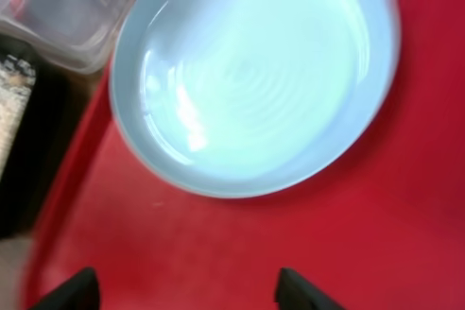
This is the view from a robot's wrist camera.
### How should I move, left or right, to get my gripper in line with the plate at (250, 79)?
Right

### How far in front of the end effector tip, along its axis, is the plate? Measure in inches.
5.9 inches

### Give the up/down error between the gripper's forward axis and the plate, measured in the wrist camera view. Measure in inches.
Up by 1.5 inches

